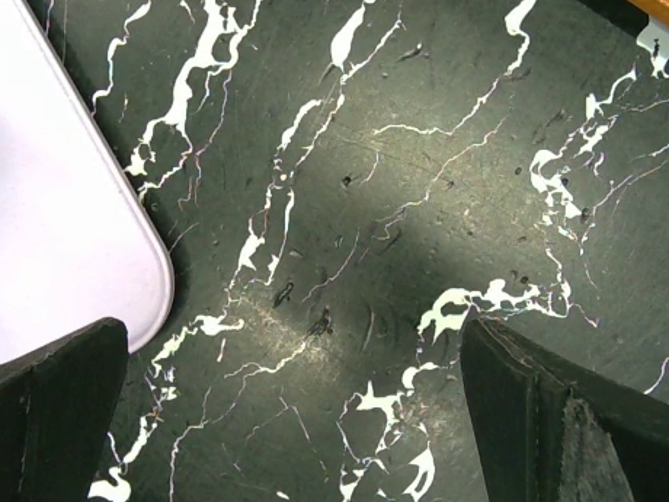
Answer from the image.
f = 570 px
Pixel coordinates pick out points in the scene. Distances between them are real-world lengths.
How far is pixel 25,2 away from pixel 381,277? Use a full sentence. The real-world distance between pixel 25,2 and pixel 381,277 is approximately 0.200 m.
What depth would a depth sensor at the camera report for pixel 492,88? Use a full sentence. Pixel 492,88 is at a depth of 0.240 m.
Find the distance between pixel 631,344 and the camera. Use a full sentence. The range from the camera to pixel 631,344 is 0.241 m.
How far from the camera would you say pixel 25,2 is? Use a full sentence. From the viewpoint of this photo, pixel 25,2 is 0.253 m away.
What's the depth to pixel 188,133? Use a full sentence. The z-distance from the camera to pixel 188,133 is 0.257 m.
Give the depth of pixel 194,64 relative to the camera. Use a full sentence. The camera sees pixel 194,64 at a depth of 0.254 m.
